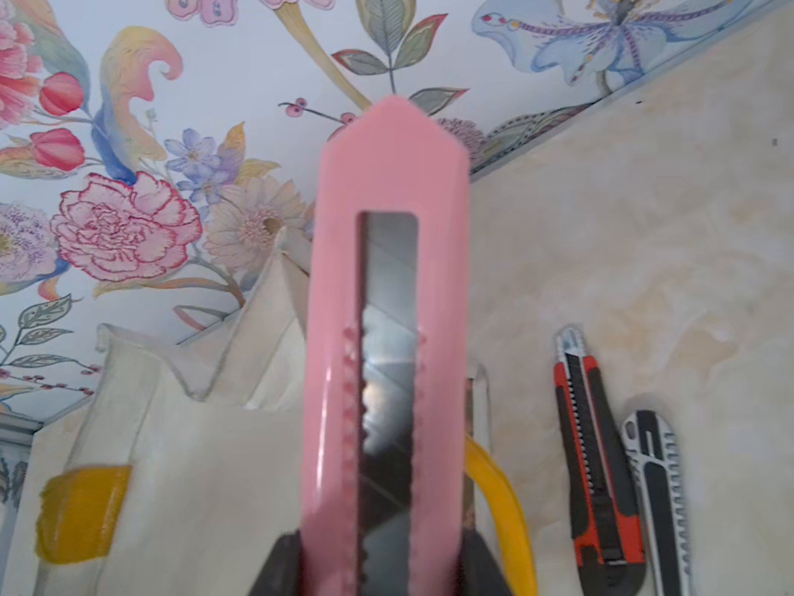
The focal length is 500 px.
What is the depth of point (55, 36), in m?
0.345
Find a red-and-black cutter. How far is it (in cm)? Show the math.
Position in the image: (600, 479)
Edge pixels: (568, 470), (627, 463)
Size in the image = √((627 - 568)² + (470 - 463)²) = 59 px
Physical size ≈ 3.6 cm
Depth = focal length × physical size / size in the image = 500 × 3.6 / 59 = 30.5 cm
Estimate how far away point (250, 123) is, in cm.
42.3
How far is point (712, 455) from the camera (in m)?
0.301
